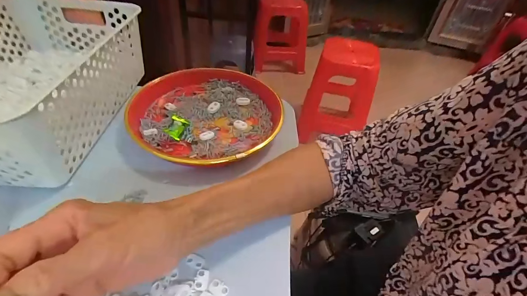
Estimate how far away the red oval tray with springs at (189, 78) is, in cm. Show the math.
Opposite edges: (124, 116), (283, 116)
True size ≈ 24.0 cm
Size in pixels = 283 - 124 = 159 px
Focal length ≈ 270 px
Depth = focal length * true size / size in pixels = 270 * 24.0 / 159 = 40.8 cm
